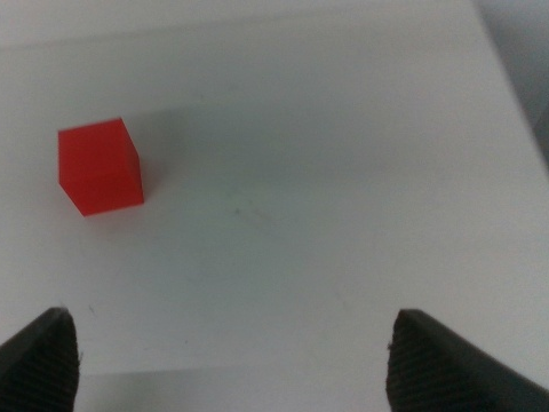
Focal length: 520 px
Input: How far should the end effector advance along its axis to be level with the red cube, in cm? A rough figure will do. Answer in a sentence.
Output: To be level with the red cube, the gripper must still advance 25 cm.
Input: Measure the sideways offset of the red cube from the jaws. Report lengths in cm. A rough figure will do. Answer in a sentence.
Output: In the left-right direction, the red cube is displaced from the claw by 8 cm left.
